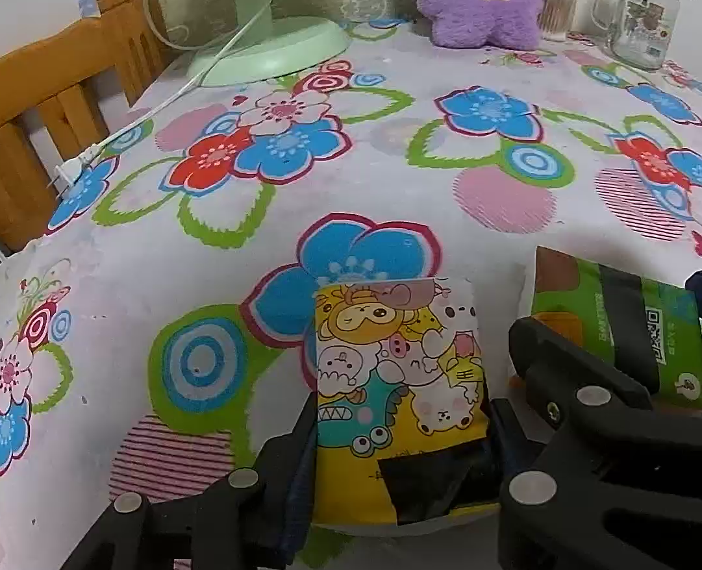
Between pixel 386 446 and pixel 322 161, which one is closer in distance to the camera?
pixel 386 446

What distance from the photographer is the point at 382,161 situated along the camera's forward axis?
22.2 cm

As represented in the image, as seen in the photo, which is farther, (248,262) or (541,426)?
(248,262)

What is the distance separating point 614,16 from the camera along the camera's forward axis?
0.33m

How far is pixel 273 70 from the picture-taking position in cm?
32.5

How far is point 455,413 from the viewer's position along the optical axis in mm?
100

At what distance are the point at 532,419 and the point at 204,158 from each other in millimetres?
242

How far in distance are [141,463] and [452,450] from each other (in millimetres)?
113

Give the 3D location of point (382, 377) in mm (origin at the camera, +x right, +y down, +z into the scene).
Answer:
(8, 25, 107)

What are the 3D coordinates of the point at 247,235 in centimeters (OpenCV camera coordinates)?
(-5.2, -2.4, 19.3)

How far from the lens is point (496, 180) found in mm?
202

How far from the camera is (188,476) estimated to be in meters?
0.12

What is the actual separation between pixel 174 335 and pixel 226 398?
41 millimetres

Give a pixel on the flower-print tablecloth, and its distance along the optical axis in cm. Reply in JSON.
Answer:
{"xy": [466, 159], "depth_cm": 21.6}

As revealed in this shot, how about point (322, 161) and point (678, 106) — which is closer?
point (322, 161)

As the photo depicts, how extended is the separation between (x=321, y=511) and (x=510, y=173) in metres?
0.19

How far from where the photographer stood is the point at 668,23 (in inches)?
11.17

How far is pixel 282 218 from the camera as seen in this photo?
19.8cm
